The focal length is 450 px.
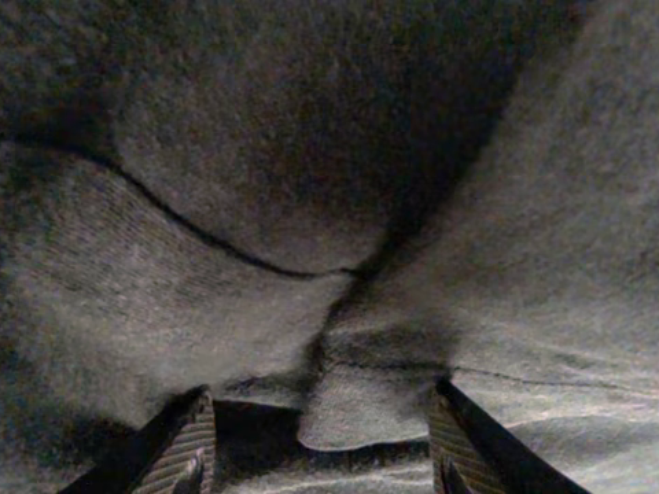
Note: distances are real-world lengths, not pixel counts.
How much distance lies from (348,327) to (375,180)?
0.096ft

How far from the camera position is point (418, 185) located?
69 millimetres

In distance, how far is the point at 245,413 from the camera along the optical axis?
4.00 inches

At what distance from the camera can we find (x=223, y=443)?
0.339ft

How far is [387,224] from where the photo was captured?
0.07 meters

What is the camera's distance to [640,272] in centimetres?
7.9

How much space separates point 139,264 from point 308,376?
0.141ft

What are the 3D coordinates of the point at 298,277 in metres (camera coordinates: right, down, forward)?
(-0.005, 0.005, 0.076)

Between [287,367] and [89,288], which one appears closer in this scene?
[89,288]

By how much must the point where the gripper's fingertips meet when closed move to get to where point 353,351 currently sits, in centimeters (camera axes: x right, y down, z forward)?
(0.7, -1.4, -0.9)

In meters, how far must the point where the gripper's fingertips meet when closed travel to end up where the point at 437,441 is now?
0.03

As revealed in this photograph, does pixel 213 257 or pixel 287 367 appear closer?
pixel 213 257

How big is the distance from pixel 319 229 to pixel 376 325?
24 millimetres

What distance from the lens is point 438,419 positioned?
0.09 metres

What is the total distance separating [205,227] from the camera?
0.07 m

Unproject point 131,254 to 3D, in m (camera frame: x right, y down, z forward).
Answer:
(-0.030, 0.001, 0.067)

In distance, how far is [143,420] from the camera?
9.0 cm

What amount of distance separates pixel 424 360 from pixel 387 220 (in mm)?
35

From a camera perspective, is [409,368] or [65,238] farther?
[409,368]

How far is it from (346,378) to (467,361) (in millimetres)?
26

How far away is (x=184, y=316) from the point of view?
73 millimetres

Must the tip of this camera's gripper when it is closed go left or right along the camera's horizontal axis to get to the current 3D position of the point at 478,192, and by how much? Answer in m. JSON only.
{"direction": "right", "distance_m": 0.025}

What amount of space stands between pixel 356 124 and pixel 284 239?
2.1 cm

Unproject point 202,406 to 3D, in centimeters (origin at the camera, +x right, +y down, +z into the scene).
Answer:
(-2.5, 3.1, 8.6)
